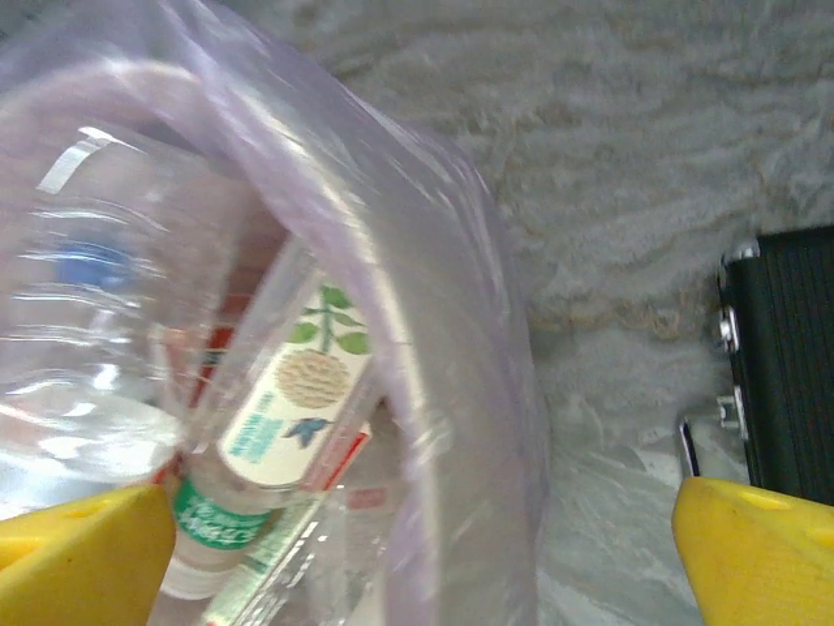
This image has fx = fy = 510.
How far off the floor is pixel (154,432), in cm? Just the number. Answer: 25.6
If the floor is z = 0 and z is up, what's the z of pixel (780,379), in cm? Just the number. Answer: 6.5
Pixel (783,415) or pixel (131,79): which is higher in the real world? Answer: pixel (131,79)
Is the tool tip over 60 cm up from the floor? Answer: No
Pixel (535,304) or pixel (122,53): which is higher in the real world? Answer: pixel (122,53)
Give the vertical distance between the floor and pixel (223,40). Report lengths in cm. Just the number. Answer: 31.0
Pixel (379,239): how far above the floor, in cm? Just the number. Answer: 29.9
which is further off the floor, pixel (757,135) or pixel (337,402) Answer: pixel (337,402)
